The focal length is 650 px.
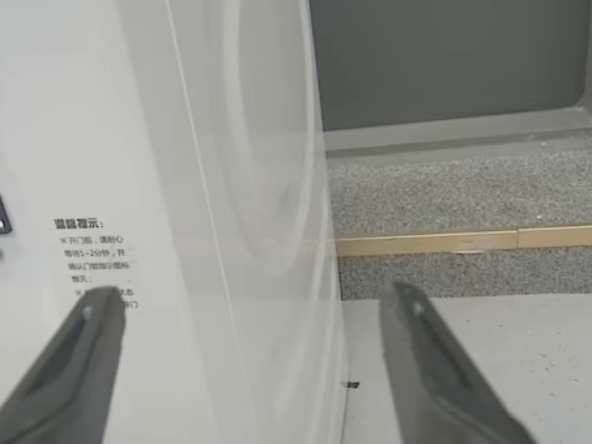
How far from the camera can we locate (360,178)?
3.860 feet

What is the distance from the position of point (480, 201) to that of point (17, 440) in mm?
1027

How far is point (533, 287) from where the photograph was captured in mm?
999

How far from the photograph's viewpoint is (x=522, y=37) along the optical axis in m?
1.129

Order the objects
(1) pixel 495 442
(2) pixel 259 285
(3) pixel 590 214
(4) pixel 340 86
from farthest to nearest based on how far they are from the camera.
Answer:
(4) pixel 340 86 → (3) pixel 590 214 → (2) pixel 259 285 → (1) pixel 495 442

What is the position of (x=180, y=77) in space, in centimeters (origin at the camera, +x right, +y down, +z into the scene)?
(-5.2, -6.5, 28.5)

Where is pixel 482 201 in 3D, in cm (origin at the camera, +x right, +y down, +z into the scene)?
(29.6, -3.3, 104.7)

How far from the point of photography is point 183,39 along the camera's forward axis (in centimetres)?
28.8

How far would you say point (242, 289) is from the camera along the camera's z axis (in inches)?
14.42

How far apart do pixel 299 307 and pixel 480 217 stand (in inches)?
21.90

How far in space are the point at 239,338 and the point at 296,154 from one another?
210 millimetres

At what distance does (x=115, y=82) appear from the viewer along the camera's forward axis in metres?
0.244

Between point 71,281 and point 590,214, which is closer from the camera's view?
point 71,281

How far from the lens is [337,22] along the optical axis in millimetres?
1147

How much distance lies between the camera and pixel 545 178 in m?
1.090

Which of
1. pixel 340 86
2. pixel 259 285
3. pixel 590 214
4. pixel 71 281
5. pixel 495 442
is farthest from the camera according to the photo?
pixel 340 86

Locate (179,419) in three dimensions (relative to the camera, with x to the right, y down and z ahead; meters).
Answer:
(-0.059, 0.100, 0.322)

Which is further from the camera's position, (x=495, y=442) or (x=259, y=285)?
(x=259, y=285)

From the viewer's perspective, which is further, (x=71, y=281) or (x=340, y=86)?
(x=340, y=86)

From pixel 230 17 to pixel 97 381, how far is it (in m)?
0.299

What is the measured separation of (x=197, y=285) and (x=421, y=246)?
0.732 m

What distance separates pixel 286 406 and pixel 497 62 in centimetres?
88.6

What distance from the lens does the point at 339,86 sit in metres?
1.206
